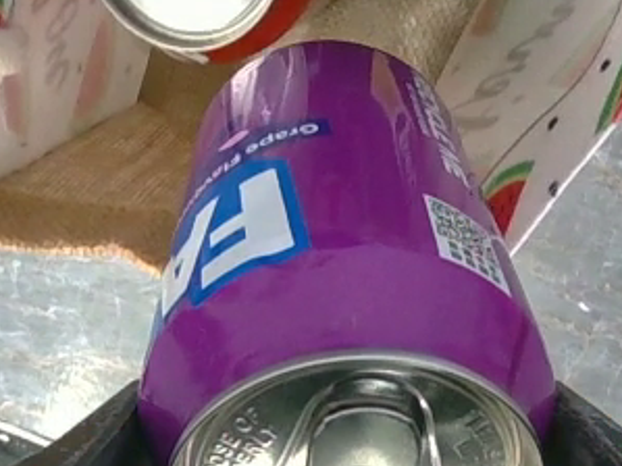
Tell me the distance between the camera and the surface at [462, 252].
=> 4.7 inches
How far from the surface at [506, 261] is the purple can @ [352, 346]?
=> 1.6 inches
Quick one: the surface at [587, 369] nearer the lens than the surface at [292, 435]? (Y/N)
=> N
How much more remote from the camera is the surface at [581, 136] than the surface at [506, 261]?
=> 3.0 inches
